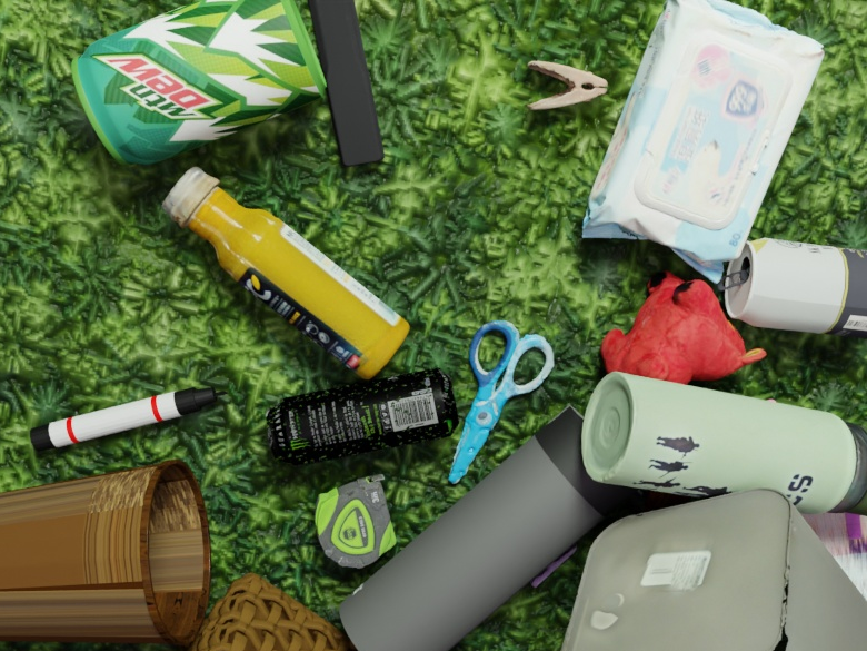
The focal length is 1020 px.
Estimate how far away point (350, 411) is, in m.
0.729
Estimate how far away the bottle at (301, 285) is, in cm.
72.2
